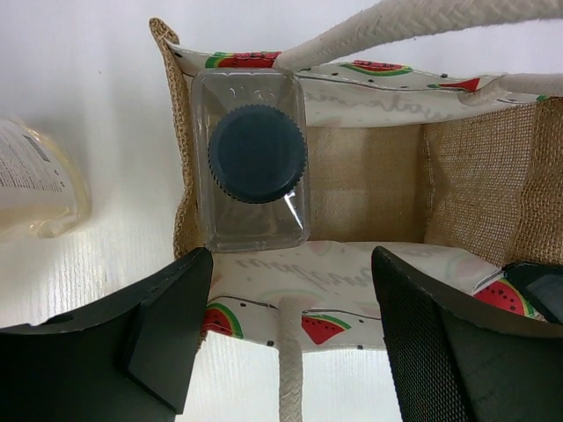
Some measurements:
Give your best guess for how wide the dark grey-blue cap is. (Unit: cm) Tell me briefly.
I'd estimate 3.5 cm.
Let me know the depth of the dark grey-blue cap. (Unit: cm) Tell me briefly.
That's 12.1 cm.
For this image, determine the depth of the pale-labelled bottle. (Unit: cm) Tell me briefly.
Somewhere near 19.9 cm.
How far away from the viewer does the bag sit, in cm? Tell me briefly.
Estimated at 31.3 cm.
